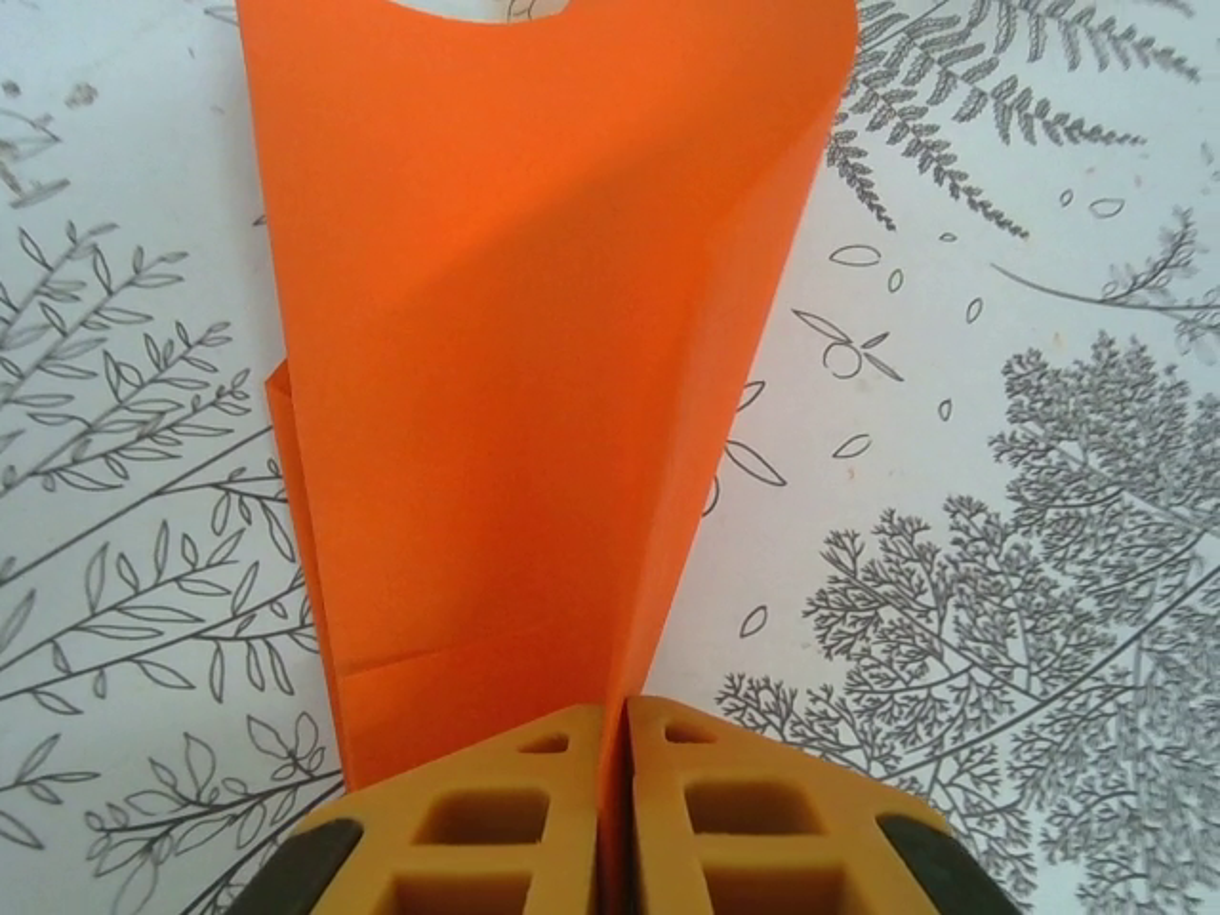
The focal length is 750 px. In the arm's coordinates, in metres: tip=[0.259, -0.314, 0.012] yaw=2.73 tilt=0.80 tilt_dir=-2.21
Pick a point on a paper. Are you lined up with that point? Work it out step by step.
Paper: at (534, 382)
Going straight down, the gripper lands at: (608, 736)
Offset right in the image: about -0.011 m
Offset up in the image: about 0.048 m
Image right, in the arm's axes = (cos(yaw), sin(yaw)) = (cos(2.73), sin(2.73)) = (-0.916, 0.400)
Image up, in the arm's axes = (-sin(yaw), cos(yaw)) = (-0.400, -0.916)
Move = offset right * image right + offset up * image up = -0.011 * (-0.916, 0.400) + 0.048 * (-0.400, -0.916) = (-0.009, -0.048) m
Goal = tip + move = (0.259, -0.314) + (-0.009, -0.048) = (0.250, -0.362) m
Distance to move = sqrt((-0.009)^2 + (-0.048)^2) = 0.049 m
Lined up (within 0.02 m)? 0.049 >= 0.02, so no
